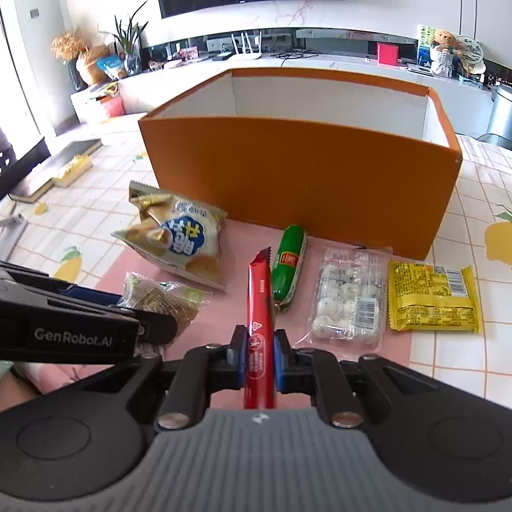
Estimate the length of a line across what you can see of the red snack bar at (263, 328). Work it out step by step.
Real size: about 1.2 cm
Edge pixels: (248, 328), (274, 328)
Apparent size = 274 - 248 = 26 px
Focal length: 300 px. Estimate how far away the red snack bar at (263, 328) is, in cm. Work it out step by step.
Depth = focal length * real size / apparent size = 300 * 1.2 / 26 = 13.8 cm
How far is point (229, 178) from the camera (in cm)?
26.5
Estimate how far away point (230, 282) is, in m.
0.25
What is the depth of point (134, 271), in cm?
27.4
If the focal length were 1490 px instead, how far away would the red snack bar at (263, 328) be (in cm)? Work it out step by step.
Depth = focal length * real size / apparent size = 1490 * 1.2 / 26 = 68.8 cm
